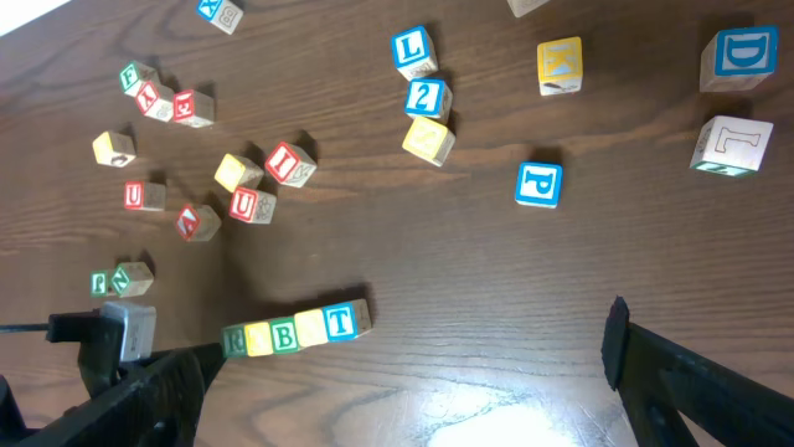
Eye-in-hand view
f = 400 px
Question: After rotating the photo 90 degrees clockwise, is the blue-edged block at pixel (746,57) lower or higher than the yellow cube at pixel (428,142)?
Answer: Lower.

Question: Were the photo reflected across its vertical midline, where would the blue-framed cube at pixel (539,185) end up, left or right?
Answer: Left.

Question: Would swinging the camera left bring the blue-edged block at pixel (746,57) closer to the middle of the image?
Answer: No.

Question: If the arm carries something sideways from the yellow block at pixel (310,320) to the blue-framed cube at pixel (539,185), which direction does it move across the picture, right or left?
Answer: Right.

